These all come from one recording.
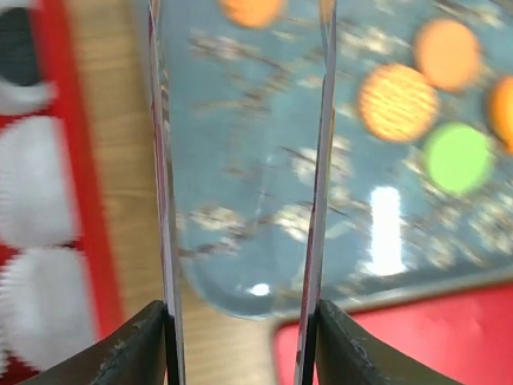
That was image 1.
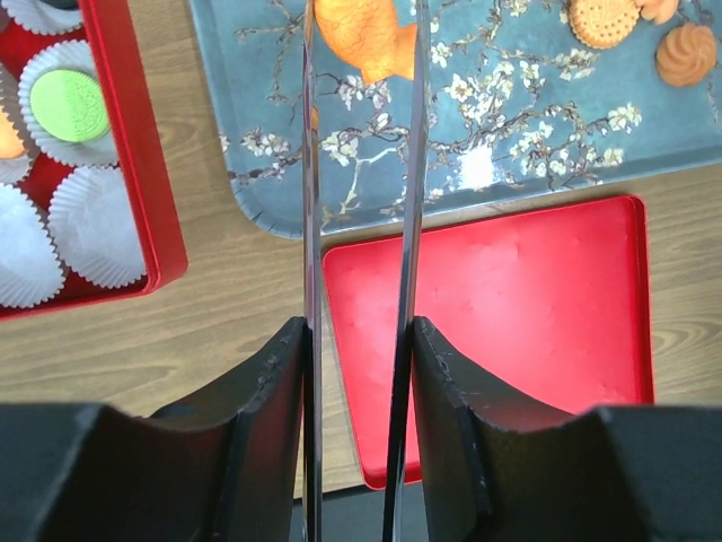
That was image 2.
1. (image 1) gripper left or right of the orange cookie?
left
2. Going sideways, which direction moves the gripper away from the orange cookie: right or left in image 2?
left
